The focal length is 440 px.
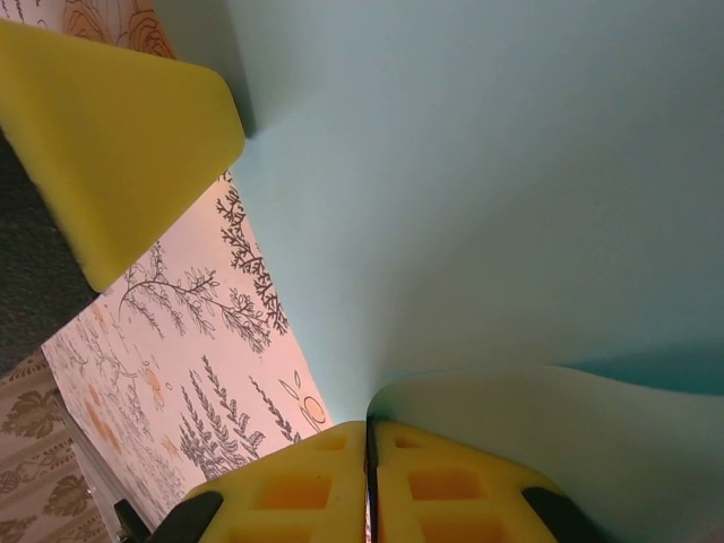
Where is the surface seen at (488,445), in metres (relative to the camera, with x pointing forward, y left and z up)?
(0.075, -0.021, -0.030)

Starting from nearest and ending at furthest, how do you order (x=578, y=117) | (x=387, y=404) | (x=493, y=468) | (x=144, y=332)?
(x=578, y=117)
(x=493, y=468)
(x=387, y=404)
(x=144, y=332)

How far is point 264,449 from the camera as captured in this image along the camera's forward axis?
0.459 feet

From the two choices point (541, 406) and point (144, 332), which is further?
point (144, 332)

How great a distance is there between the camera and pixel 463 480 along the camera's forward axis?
70mm

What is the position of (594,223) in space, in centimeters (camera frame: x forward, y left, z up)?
(5.0, -2.6, 0.5)

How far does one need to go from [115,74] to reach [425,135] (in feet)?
0.143

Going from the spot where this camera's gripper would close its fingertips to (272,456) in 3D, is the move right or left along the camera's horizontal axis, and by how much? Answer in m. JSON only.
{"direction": "left", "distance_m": 0.017}

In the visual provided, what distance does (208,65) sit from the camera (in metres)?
0.090

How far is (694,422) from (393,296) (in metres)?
0.045

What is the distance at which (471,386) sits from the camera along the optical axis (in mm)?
73

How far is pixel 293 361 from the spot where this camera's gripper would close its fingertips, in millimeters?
27

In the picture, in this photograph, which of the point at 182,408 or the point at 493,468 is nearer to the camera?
the point at 493,468

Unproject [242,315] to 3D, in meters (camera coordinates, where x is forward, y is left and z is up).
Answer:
(0.117, 0.033, -0.012)

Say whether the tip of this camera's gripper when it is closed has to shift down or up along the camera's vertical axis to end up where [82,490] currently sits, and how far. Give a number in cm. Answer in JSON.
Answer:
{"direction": "down", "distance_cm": 27.5}

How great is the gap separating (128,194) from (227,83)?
0.037 meters

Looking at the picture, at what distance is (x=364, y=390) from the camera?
0.305 feet

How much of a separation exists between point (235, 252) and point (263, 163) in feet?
0.094

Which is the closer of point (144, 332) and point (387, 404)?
point (387, 404)

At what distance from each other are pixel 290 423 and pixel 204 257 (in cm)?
5.1

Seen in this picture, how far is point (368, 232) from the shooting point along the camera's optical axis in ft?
0.248

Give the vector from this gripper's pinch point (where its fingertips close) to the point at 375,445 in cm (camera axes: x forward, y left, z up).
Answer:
(-1.7, 0.0, 0.5)

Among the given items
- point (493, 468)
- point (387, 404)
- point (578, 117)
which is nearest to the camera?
point (578, 117)

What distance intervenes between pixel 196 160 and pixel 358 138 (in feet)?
0.089

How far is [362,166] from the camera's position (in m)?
0.071

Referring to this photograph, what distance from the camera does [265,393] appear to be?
0.408 feet

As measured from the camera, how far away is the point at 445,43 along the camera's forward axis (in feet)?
0.181
